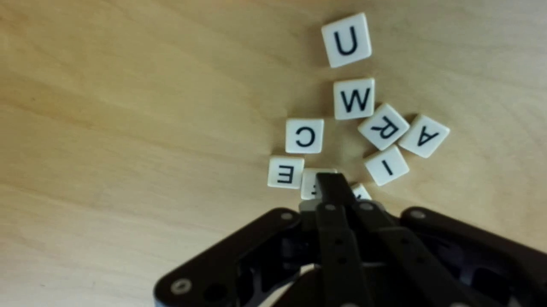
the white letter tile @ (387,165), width approx. 1.8 centimeters
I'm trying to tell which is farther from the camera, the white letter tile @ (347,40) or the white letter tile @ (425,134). the white letter tile @ (425,134)
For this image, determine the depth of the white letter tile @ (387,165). approx. 16.6 centimeters
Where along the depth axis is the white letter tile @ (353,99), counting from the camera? approx. 14.8 centimeters
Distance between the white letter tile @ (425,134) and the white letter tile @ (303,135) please approx. 6.1 centimeters
